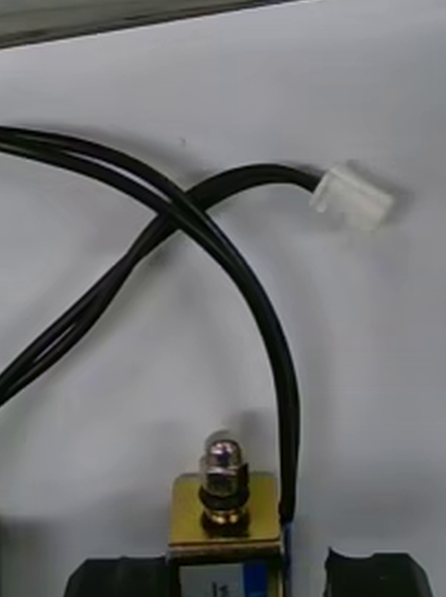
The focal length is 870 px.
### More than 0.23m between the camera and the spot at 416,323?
No.

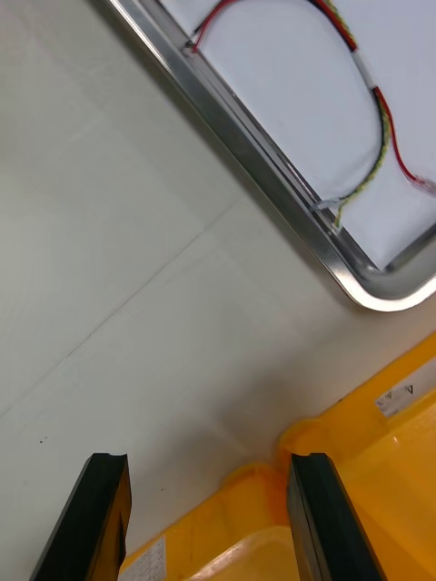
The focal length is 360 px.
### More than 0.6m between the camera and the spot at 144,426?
No.

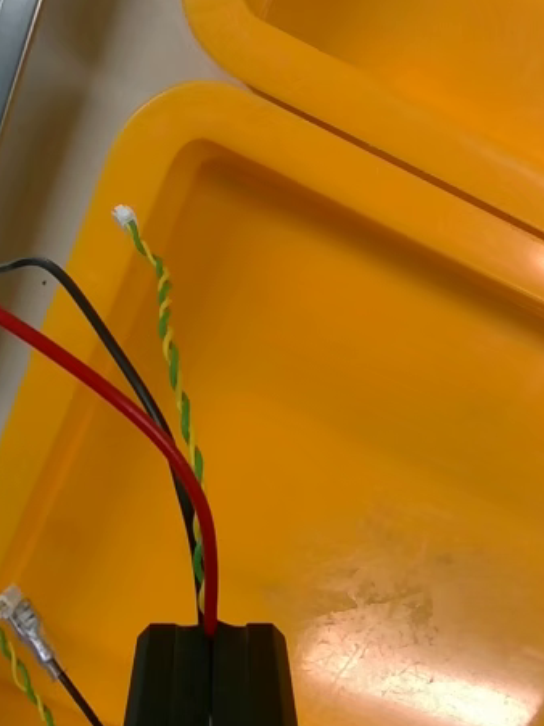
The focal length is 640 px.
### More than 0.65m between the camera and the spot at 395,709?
No.

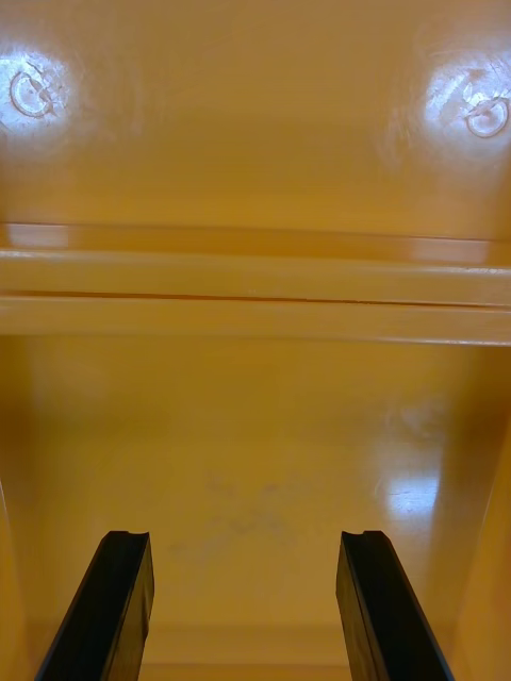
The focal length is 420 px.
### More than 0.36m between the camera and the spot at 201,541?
No.

